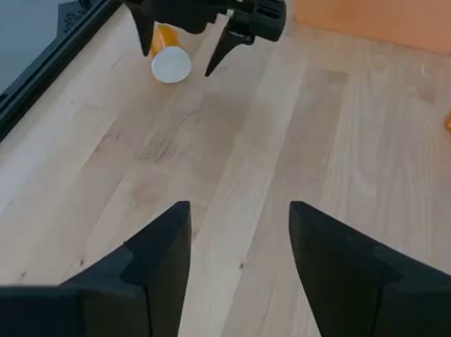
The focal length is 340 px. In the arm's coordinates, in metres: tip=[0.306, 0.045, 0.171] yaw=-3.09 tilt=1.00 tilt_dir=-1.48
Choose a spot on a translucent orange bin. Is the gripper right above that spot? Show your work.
Translucent orange bin: pixel (443, 10)
Going straight down, the gripper lands at: (241, 327)
Error right in the image ≈ 0.232 m
Error up in the image ≈ 0.289 m
Image right, in the arm's axes = (cos(yaw), sin(yaw)) = (cos(-3.09), sin(-3.09)) = (-0.999, -0.052)
Image up, in the arm's axes = (-sin(yaw), cos(yaw)) = (0.052, -0.999)
Move = error right · image right + error up · image up = 0.232 · (-0.999, -0.052) + 0.289 · (0.052, -0.999) = (-0.217, -0.301) m
New position = tip + move = (0.306, 0.045) + (-0.217, -0.301) = (0.089, -0.256) m
Length of the move = √((-0.217)² + (-0.301)²) = 0.371 m
Lined up (within 0.02 m)? 0.371 ≥ 0.02, so no
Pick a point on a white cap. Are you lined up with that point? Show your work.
White cap: pixel (172, 62)
Going straight down, the gripper lands at: (241, 327)
Error right in the image ≈ -0.065 m
Error up in the image ≈ 0.279 m
Image right, in the arm's axes = (cos(yaw), sin(yaw)) = (cos(-3.09), sin(-3.09)) = (-0.999, -0.052)
Image up, in the arm's axes = (-sin(yaw), cos(yaw)) = (0.052, -0.999)
Move = error right · image right + error up · image up = -0.065 · (-0.999, -0.052) + 0.279 · (0.052, -0.999) = (0.079, -0.275) m
New position = tip + move = (0.306, 0.045) + (0.079, -0.275) = (0.385, -0.230) m
Length of the move = √(0.079² + (-0.275)²) = 0.286 m
Lined up (within 0.02 m)? 0.286 ≥ 0.02, so no
